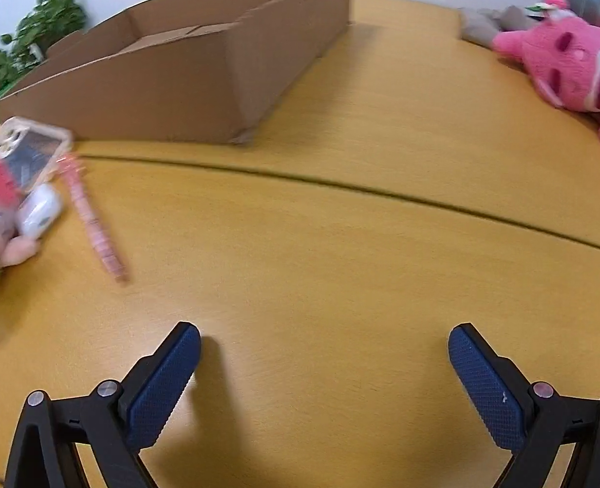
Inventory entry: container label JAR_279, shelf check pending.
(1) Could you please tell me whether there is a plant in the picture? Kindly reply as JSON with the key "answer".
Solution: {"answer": "yes"}
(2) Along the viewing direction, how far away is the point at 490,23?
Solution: 0.313 meters
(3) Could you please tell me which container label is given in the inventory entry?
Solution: The container label is JAR_279.
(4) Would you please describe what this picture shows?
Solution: Two dark gripper fingers with blue inner pads reach over a yellowish-brown wooden surface, with a cardboard box, a thin pink stick-like object, a pink plush-like item and some green leaves around it.
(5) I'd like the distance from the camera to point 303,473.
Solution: 0.083 meters
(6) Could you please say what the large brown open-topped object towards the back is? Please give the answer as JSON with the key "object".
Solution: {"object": "cardboard box"}
